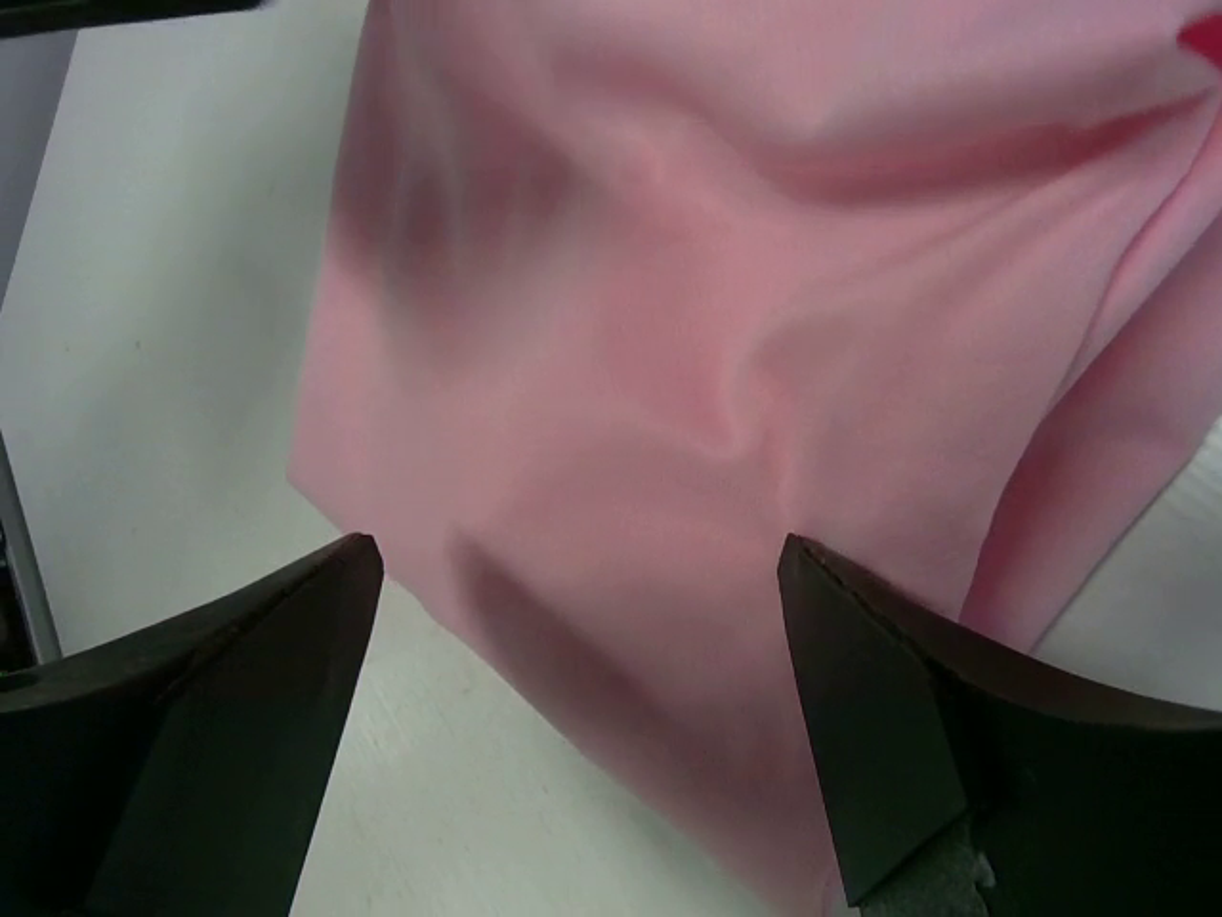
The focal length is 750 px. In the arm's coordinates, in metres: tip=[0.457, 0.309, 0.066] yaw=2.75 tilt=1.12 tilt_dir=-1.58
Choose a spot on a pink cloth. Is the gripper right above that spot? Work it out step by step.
Pink cloth: pixel (697, 281)
Where the gripper would land: (666, 552)
Error right in the picture ~ 0.010 m
Error up in the picture ~ 0.063 m
Picture right, in the arm's axes = (cos(yaw), sin(yaw)) = (cos(2.75), sin(2.75)) = (-0.924, 0.382)
Picture up, in the arm's axes = (-sin(yaw), cos(yaw)) = (-0.382, -0.924)
Move = error right * picture right + error up * picture up = 0.010 * (-0.924, 0.382) + 0.063 * (-0.382, -0.924) = (-0.033, -0.054) m
New position = tip + move = (0.457, 0.309) + (-0.033, -0.054) = (0.424, 0.255) m
Length of the move = sqrt((-0.033)**2 + (-0.054)**2) = 0.063 m
Lined up (within 0.02 m)? 0.063 >= 0.02, so no
